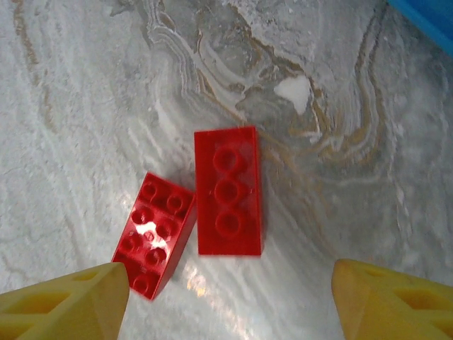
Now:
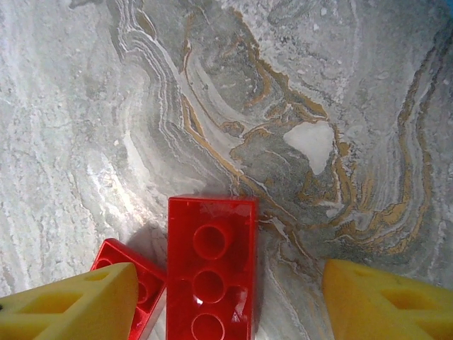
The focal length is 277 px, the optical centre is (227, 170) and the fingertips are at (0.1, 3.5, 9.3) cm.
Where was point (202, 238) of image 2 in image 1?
[220, 158]
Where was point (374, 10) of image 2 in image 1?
out of view
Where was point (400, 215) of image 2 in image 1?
[363, 136]
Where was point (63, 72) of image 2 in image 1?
[107, 62]
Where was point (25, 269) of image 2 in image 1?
[82, 215]
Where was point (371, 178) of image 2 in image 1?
[340, 112]
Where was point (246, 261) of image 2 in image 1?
[252, 173]
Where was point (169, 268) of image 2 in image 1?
[197, 184]
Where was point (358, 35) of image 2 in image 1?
[321, 13]
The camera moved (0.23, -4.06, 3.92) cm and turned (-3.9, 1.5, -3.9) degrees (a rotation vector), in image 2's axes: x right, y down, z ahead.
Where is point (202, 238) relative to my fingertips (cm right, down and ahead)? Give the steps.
Same point in image 1: (220, 158)
Lens distortion: small
Corrected for the turn = (220, 158) rotated by (3.9, -1.5, 3.9) degrees = (214, 138)
Disparity in y = 138 - 238 = -100 px
Pixels from centre = 138 - 170 = -32 px
Depth = (focal length * move down - pixels from centre * move ahead) / disparity = (277 * (-4.06) - (-32) * 3.92) / (-100) = (-1124.62 - (-125.44)) / (-100) = -999.18 / (-100) = 10.0 cm
Right of the camera = (x - centre x) * depth / focal length = (202 - 227) * 10.0 / 277 = -0.9 cm
Down from the camera = (y - centre y) * depth / focal length = (238 - 170) * 10.0 / 277 = 2.5 cm
Offset = (right, down, depth) - fingertips = (-0.9, 2.5, 10.0) - (0.1, 3.5, 9.3) = (-1.0, -1.0, 0.7) cm
Is that point where the fingertips would close? maybe
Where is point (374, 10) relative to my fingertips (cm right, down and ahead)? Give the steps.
Same point in image 1: out of view, so can't triangulate
Depth by eye ≈ 10.8 cm
Right of the camera = (x - centre x) * depth / focal length = (374 - 227) * 10.8 / 277 = 5.7 cm
Down from the camera = (y - centre y) * depth / focal length = (10 - 170) * 10.8 / 277 = -6.2 cm
Offset = (right, down, depth) - fingertips = (5.7, -6.2, 10.8) - (0.1, 3.5, 9.3) = (5.6, -9.7, 1.5) cm
Is that point where the fingertips would close? no
